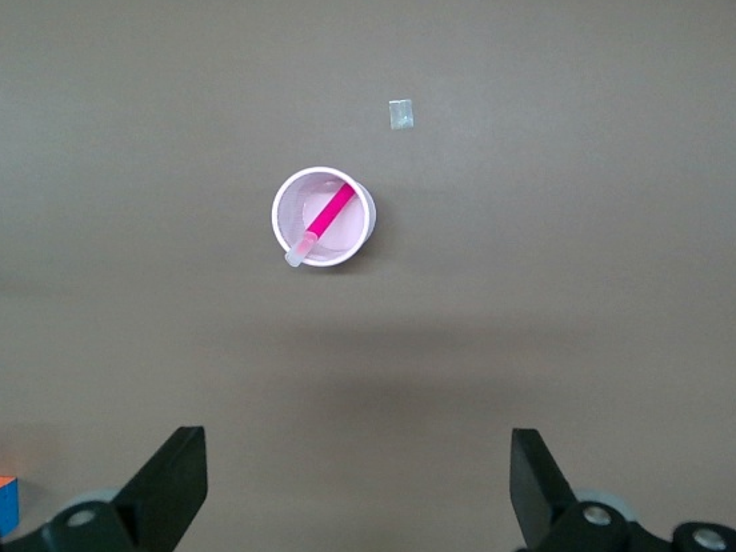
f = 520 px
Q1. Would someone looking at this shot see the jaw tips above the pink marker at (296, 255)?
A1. No

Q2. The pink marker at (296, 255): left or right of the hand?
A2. Left

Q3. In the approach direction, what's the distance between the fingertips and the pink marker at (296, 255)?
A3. ~0.310 m

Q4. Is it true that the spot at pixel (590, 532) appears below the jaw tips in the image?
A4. Yes

